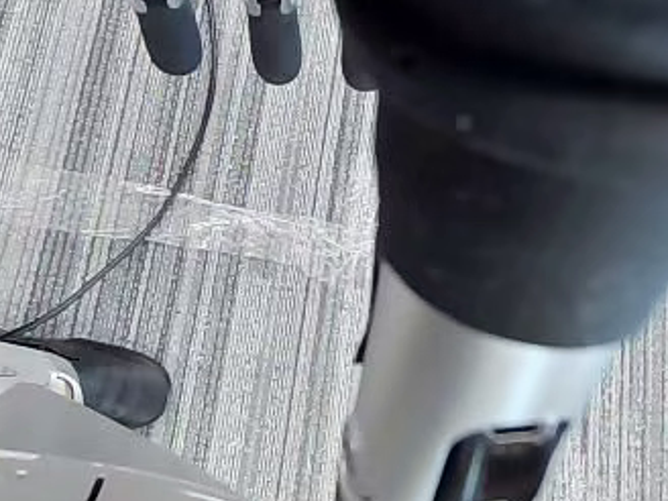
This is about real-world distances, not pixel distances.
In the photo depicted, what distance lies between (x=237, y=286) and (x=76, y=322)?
0.147m

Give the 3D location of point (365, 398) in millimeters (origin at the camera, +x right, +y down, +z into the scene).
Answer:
(6, 25, 109)

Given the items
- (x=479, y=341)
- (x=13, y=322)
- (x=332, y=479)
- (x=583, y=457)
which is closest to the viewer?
(x=479, y=341)

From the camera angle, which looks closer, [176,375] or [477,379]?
[477,379]

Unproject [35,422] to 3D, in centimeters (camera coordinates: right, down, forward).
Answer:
(-10.3, 5.9, 22.4)

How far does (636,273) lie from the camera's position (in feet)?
0.226

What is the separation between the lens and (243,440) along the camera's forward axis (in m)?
0.606

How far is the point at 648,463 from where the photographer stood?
74.2 centimetres

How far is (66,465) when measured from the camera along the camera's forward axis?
18.6 cm

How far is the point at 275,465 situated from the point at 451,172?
0.591m

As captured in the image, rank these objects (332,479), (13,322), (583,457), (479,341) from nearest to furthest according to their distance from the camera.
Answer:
1. (479,341)
2. (13,322)
3. (332,479)
4. (583,457)

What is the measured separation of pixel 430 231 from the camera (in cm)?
7.2

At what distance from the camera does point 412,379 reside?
91 millimetres

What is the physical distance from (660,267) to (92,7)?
64.4cm

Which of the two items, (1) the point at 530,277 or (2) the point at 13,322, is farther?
(2) the point at 13,322

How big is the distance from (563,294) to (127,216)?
0.567m

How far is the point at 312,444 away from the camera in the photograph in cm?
62.5

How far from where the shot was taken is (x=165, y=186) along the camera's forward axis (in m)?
0.604

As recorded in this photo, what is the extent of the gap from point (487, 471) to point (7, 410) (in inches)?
8.11

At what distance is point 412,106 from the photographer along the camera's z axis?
0.062 metres

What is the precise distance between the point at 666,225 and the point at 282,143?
59.5cm

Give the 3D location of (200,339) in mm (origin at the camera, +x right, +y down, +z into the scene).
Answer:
(-126, 82, 601)
